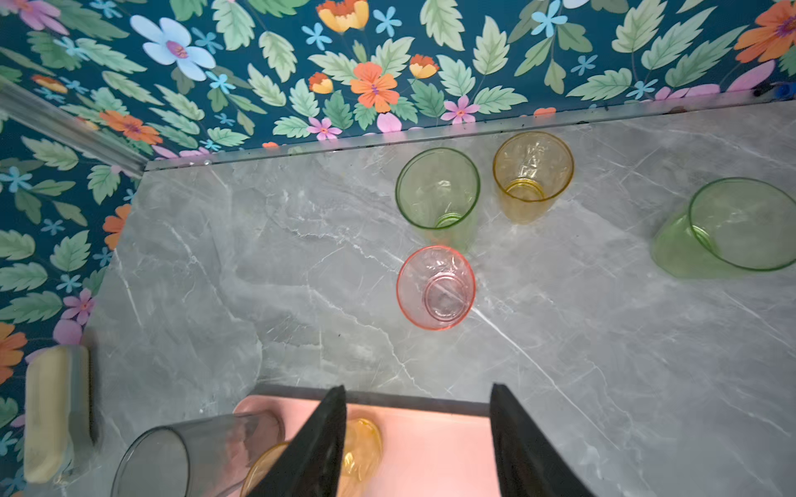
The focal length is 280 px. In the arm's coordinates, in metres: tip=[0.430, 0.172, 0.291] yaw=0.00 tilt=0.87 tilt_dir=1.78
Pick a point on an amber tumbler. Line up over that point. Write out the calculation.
Amber tumbler: at (537, 178)
Where the gripper would land: (469, 370)
Offset right in the picture ≈ 0.112 m
Offset up in the picture ≈ 0.228 m
Picture right, in the arm's axes = (cos(yaw), sin(yaw)) = (cos(0.00), sin(0.00)) = (1.000, 0.000)
Picture up, in the arm's axes = (-sin(yaw), cos(yaw)) = (0.000, 1.000)
Move = offset right × picture right + offset up × picture up = 0.112 × (1.000, 0.000) + 0.228 × (0.000, 1.000) = (0.112, 0.228) m
Target = tip + move = (0.430, 0.172) + (0.112, 0.228) = (0.542, 0.400) m
Distance to move = √(0.112² + 0.228²) = 0.254 m
Lined up already (within 0.02 m)? 0.254 ≥ 0.02, so no
